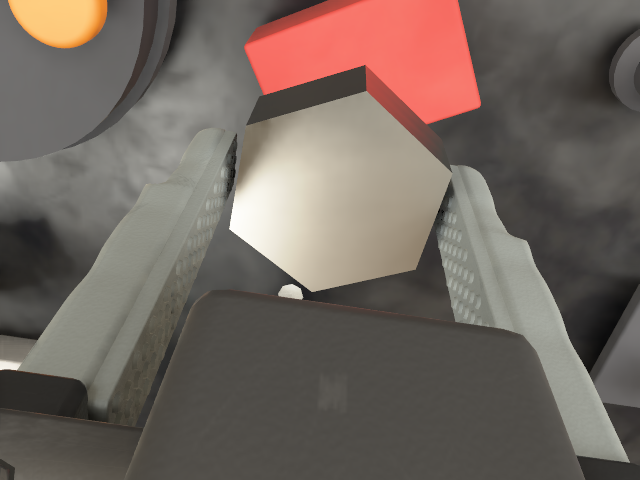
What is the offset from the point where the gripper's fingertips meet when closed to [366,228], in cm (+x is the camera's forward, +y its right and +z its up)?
(-1.6, 0.7, -1.6)

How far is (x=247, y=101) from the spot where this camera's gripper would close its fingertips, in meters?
0.142

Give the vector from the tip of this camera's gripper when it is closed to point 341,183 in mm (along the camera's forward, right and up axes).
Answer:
(-23, 0, -5)

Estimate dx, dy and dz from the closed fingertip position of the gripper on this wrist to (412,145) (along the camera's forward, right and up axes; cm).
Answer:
(-2.9, 1.7, 0.3)

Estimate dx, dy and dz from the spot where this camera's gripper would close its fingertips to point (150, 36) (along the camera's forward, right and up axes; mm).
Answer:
(83, -79, 70)

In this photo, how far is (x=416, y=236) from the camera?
5.97 inches

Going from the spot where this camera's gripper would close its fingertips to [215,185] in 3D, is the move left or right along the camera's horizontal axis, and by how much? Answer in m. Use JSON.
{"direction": "left", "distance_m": 0.030}

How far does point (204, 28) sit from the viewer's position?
0.275 metres

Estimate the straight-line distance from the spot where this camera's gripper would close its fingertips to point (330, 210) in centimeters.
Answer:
2.2

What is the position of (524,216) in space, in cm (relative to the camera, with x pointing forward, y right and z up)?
(31.9, 11.4, 1.3)

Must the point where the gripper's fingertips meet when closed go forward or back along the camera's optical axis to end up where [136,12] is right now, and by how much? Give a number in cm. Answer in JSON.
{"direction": "forward", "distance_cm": 6.4}

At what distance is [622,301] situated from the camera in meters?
0.346

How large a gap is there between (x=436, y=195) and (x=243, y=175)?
4.9 centimetres

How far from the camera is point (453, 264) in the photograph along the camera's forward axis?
136mm

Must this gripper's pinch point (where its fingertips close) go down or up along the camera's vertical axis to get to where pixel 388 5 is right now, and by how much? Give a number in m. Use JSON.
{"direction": "up", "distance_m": 0.076}

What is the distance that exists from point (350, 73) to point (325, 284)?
58 millimetres

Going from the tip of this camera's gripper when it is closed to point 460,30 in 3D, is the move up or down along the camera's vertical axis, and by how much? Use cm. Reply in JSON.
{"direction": "up", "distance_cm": 6.7}

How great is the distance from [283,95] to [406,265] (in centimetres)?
5.6

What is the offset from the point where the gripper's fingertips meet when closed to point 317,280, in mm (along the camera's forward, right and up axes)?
(-6, -6, -31)

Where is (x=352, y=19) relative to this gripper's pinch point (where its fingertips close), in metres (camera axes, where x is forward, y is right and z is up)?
(0.068, 0.008, 0.071)
